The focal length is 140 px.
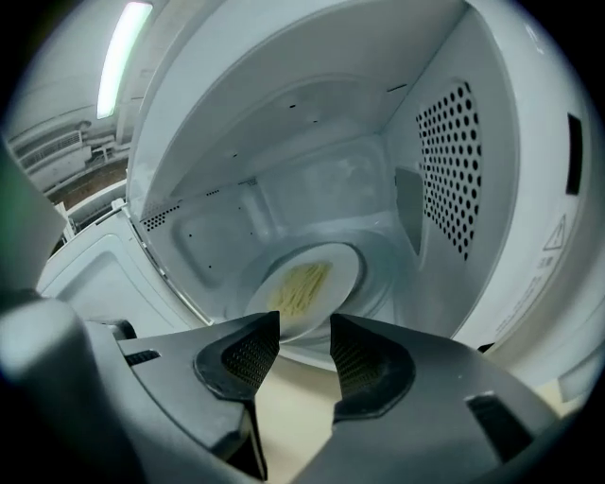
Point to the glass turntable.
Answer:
(380, 281)

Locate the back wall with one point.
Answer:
[311, 188]

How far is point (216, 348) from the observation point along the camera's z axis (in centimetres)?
4.8
